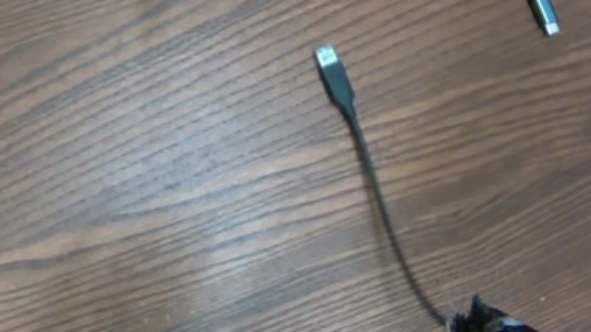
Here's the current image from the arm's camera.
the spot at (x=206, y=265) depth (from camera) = 32 cm
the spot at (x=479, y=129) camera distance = 37 cm
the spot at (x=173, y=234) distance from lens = 31 cm
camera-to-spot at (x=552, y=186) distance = 37 cm
